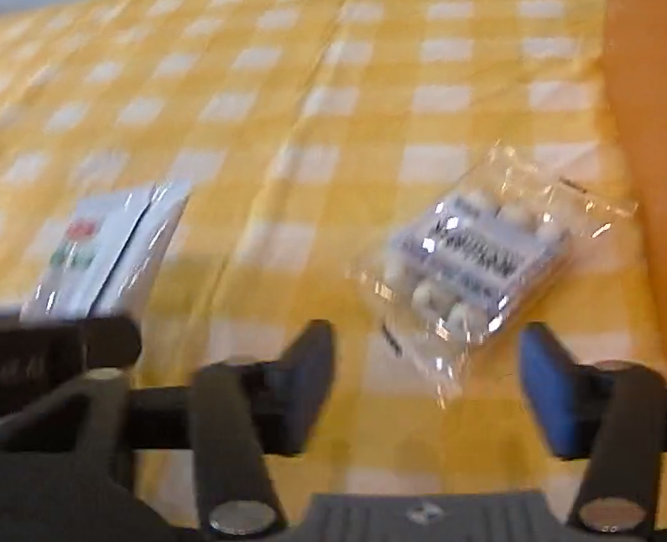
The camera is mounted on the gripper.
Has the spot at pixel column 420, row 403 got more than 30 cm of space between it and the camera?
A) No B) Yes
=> A
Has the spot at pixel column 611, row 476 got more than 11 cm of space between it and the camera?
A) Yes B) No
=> B
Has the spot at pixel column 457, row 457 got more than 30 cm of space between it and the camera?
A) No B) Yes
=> A
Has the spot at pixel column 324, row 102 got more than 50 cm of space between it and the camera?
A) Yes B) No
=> B
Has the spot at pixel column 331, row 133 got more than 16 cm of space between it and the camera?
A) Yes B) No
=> A
